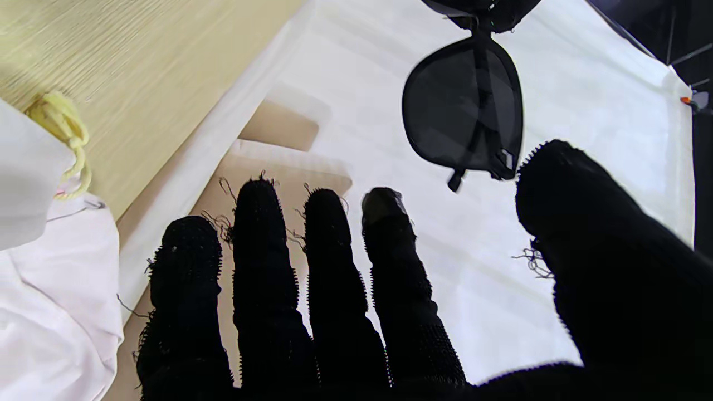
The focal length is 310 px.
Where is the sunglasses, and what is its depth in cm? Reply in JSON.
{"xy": [465, 112], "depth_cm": 14.5}
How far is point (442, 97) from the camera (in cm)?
14.4
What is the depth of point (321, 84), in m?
0.594
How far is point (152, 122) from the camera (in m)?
0.354
